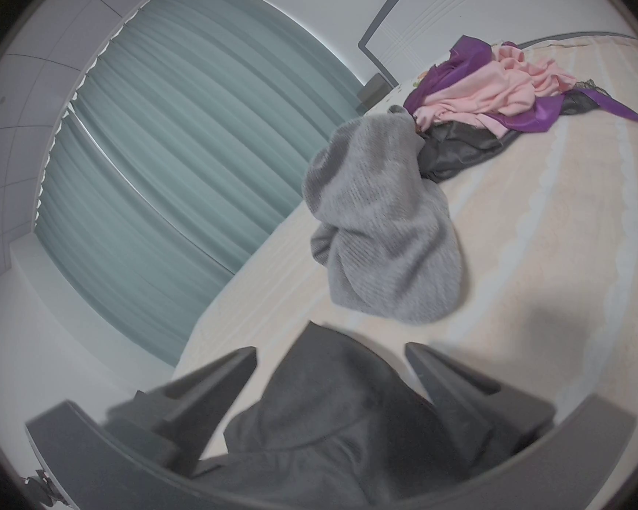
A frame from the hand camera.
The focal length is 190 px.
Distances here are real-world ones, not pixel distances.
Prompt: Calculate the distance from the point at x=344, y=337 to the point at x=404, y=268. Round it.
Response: 8cm

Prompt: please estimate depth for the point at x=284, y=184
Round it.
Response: 127cm

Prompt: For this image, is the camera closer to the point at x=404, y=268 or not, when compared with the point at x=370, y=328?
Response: yes

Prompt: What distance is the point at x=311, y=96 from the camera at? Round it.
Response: 107cm

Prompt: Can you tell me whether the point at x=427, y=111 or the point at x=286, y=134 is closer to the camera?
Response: the point at x=427, y=111

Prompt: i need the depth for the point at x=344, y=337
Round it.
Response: 14cm

